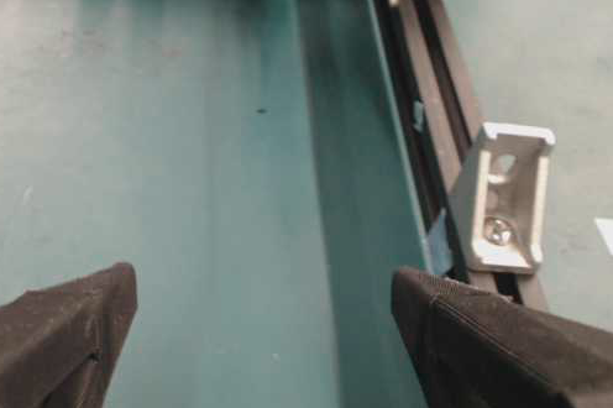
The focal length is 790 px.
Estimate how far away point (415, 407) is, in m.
0.220
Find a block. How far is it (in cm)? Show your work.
Location: (507, 199)
Edges: (491, 272), (507, 123)
Size in the image = sqrt((507 - 491)**2 + (272 - 123)**2) = 150 px
Actual size ~ 3.9 cm
Depth = focal length * actual size / size in the image = 790 * 3.9 / 150 = 20.5 cm
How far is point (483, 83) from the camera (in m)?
0.334
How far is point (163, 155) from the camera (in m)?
0.275
